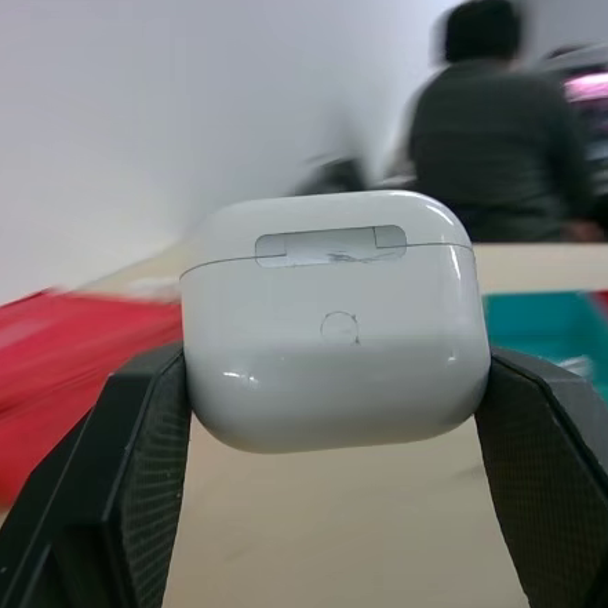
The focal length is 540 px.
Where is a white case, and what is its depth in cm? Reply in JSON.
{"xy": [332, 306], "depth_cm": 9.0}
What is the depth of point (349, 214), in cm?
9.5
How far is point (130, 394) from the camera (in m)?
0.078
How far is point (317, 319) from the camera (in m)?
0.090
